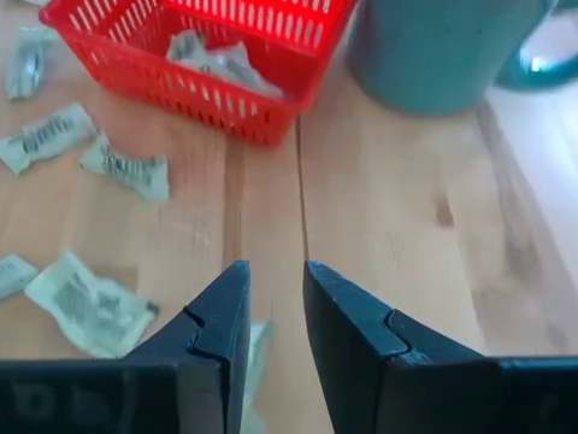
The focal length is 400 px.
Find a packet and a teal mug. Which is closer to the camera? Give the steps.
Packet: pixel (51, 136), depth ≈ 23.0 cm
Teal mug: pixel (434, 48), depth ≈ 20.7 cm
Compare the depths: 20.7 < 23.0
Answer: teal mug
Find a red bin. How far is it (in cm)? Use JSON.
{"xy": [230, 110], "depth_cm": 21.2}
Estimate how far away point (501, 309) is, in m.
0.203
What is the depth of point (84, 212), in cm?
21.9
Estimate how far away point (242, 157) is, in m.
0.238
